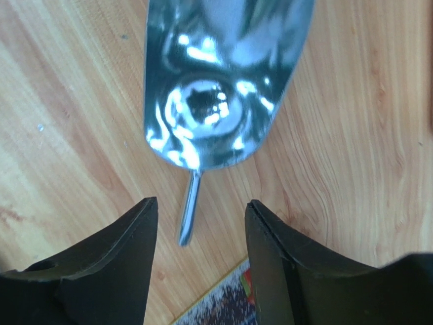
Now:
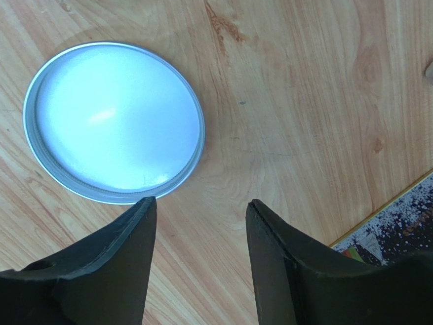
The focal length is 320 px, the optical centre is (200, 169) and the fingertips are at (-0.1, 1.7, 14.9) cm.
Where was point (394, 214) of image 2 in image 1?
[185, 323]
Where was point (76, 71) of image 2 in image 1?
out of view
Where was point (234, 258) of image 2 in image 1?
out of view
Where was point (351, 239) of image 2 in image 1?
out of view
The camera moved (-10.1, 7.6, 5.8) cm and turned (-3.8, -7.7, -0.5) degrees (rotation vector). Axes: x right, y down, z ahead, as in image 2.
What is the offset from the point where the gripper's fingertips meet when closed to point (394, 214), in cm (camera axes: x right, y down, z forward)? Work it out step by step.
Match in image 1: (185, 323)
Lens distortion: small
Without the rotation = (185, 323) rotated by (3.8, 7.7, 0.5) degrees = (227, 298)
Parallax in x = 227 − 394 = -167 px
Pixels from centre = 227 − 200 = 27 px
Depth = (focal length × move right − pixels from centre × move ahead) / parallax = (320 × (-10.1) − 27 × 5.8) / (-167) = (-3232 − 156.6) / (-167) = -3388.6 / (-167) = 20.3 cm
Right of the camera ≈ 12.5 cm
Down from the camera ≈ 2.9 cm
Offset = (right, down, depth) − fingertips = (12.5, 2.9, 20.3) − (-0.1, 1.7, 14.9) = (12.6, 1.2, 5.4) cm
Between the fingers? no
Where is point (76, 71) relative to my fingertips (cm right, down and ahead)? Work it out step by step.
Match in image 1: out of view, so can't triangulate
Estimated depth ≈ 14.6 cm
Right of the camera = (x − centre x) × depth / focal length = (76 − 200) × 14.6 / 320 = -5.7 cm
Down from the camera = (y − centre y) × depth / focal length = (71 − 169) × 14.6 / 320 = -4.5 cm
Offset = (right, down, depth) − fingertips = (-5.7, -4.5, 14.6) − (-0.1, 1.7, 14.9) = (-5.6, -6.2, -0.3) cm
Between the fingers? no
